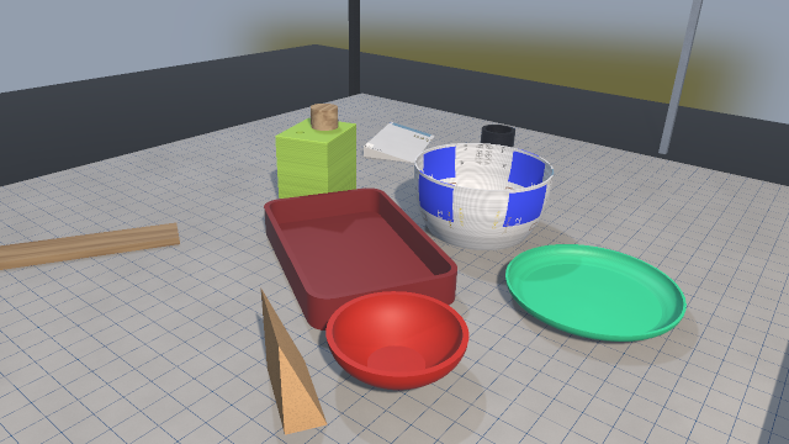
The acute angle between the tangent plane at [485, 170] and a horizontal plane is 81°.
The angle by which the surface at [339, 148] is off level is 90°.
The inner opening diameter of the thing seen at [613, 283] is 13 centimetres.
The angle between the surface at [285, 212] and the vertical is 0°.
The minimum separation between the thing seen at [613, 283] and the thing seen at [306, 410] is 16 centimetres.
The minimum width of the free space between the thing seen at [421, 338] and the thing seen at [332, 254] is 1 centimetre.
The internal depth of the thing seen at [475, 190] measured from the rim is 6 centimetres.
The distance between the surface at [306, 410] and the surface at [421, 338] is 10 centimetres.
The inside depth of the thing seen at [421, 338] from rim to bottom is 3 centimetres.
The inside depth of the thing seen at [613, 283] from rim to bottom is 1 centimetre.
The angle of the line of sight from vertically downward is 65°.
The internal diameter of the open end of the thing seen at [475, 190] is 12 centimetres.
